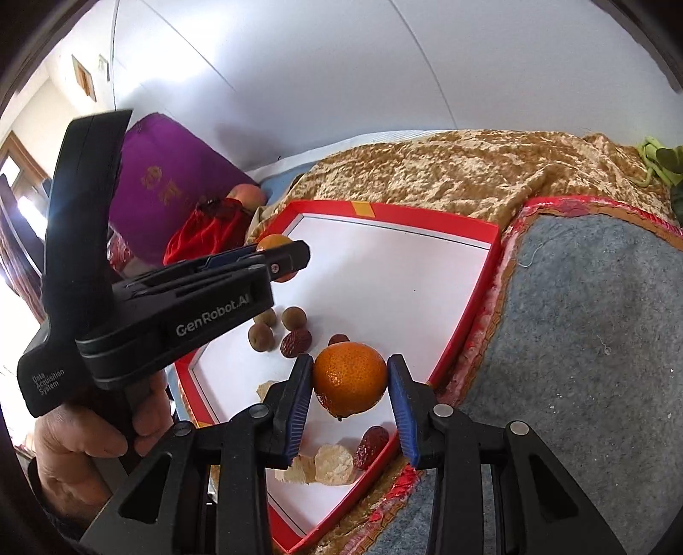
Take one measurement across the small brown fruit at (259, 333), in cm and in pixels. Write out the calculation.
True span ~ 2.5 cm
Edge pixels: (256, 323), (265, 350)
Span in the image = sqrt((265 - 256)**2 + (350 - 323)**2) = 28 px
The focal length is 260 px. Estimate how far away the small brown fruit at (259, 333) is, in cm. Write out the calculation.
Depth = focal length * true span / span in the image = 260 * 2.5 / 28 = 23.2 cm
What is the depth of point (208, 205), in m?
0.340
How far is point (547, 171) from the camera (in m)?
0.161
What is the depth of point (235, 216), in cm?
35.9
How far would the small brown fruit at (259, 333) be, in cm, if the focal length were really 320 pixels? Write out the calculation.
Depth = focal length * true span / span in the image = 320 * 2.5 / 28 = 28.6 cm
